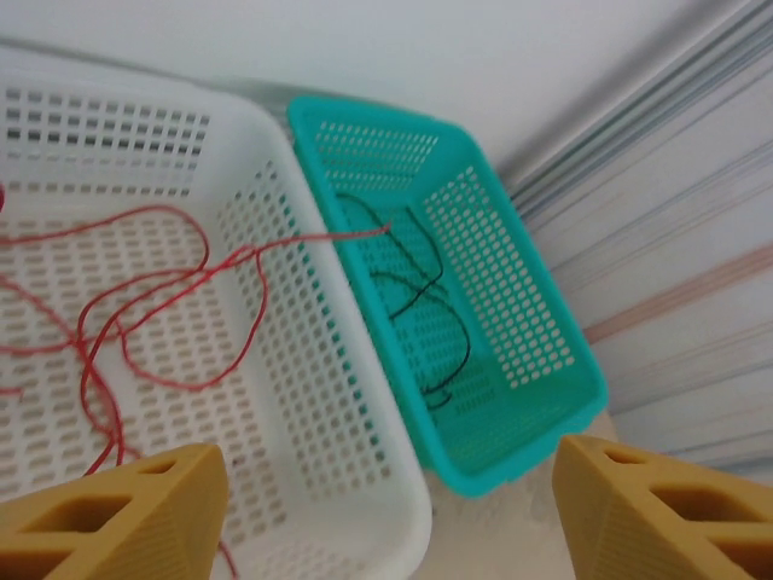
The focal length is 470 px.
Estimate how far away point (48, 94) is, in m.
0.286
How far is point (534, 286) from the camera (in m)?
0.515
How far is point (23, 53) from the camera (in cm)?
27.5
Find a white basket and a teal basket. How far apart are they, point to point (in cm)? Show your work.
White basket: pixel (100, 141), depth ≈ 32.6 cm
Teal basket: pixel (489, 363), depth ≈ 54.0 cm
Offset in the image plane ≈ 37.2 cm
Depth offset = 54.0 − 32.6 = 21.4 cm
Total distance = √(offset in the image plane² + depth offset²) = √(37.2² + 21.4²) = 42.9 cm
